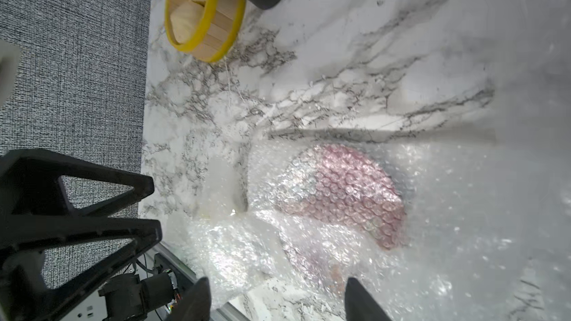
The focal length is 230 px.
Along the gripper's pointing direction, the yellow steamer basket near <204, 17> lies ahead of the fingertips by 351 millimetres.
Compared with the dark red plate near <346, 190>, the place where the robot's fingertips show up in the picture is lower.
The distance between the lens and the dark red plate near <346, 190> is 247 millimetres.
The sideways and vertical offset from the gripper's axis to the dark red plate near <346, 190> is 71 millimetres right and 48 millimetres down.
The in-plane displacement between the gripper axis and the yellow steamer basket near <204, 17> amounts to 119 millimetres left and 116 millimetres up.
